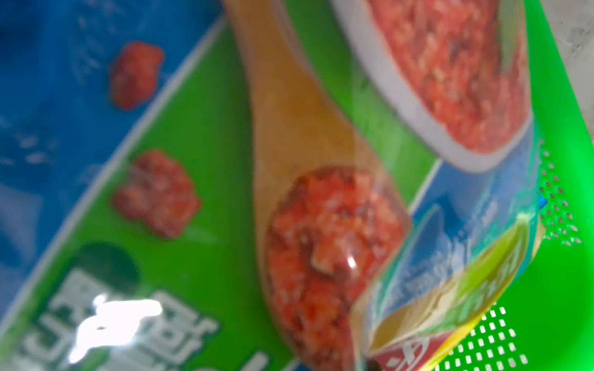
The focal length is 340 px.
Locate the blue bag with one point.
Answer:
(87,147)

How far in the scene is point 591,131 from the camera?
22.8 centimetres

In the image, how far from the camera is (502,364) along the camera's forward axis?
19.0 centimetres

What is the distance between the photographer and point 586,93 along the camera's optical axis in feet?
0.747

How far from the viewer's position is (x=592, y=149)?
6.08 inches

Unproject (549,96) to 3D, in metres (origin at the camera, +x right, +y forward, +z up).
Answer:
(0.136, 0.164, 0.045)

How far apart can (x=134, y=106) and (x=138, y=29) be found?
1.0 centimetres

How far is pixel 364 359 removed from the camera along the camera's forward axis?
70 mm

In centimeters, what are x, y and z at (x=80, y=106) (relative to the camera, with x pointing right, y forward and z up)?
(-3.1, 5.8, 1.1)

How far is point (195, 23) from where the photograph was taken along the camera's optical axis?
53 mm

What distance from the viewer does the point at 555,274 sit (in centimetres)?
19.4

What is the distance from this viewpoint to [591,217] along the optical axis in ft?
0.516

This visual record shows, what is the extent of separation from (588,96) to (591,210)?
124mm
